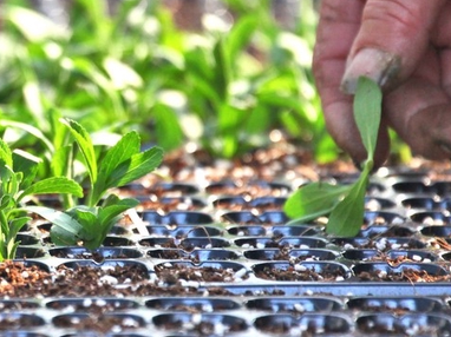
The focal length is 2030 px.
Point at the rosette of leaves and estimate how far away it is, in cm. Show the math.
Position in the image: (350, 192)
Opposite edges: (326, 229), (380, 90)
Size in pixels = sqrt((380 - 326)^2 + (229 - 90)^2) = 149 px
Real size: about 5.3 cm
Distance from the camera = focal length * real size / size in pixels = 2030 * 5.3 / 149 = 72.2 cm
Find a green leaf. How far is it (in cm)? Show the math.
Position in the image: (367, 112)
Opposite edges: (365, 77), (371, 159)
Size in pixels = sqrt((371 - 365)^2 + (159 - 77)^2) = 82 px
Real size: about 2.9 cm
Distance from the camera = focal length * real size / size in pixels = 2030 * 2.9 / 82 = 71.8 cm
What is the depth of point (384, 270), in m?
0.692
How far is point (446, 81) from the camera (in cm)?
77.5
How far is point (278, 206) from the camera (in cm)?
75.6
